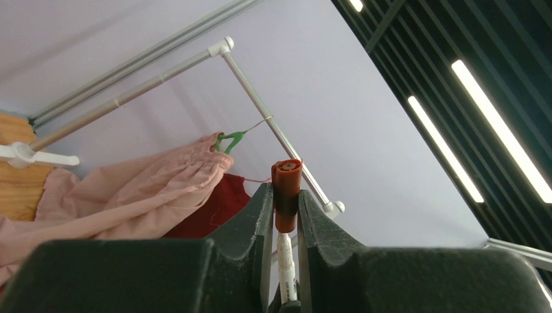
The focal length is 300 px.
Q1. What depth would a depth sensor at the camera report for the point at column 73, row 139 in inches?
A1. 34.3

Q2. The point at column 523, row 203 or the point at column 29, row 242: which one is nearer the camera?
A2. point at column 29, row 242

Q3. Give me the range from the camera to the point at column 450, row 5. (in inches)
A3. 76.4

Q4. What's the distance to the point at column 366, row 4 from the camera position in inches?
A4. 106.7

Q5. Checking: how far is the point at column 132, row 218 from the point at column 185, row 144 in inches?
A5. 16.3

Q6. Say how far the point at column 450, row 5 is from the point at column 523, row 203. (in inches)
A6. 64.5

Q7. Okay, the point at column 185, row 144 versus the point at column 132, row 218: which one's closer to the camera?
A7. point at column 132, row 218

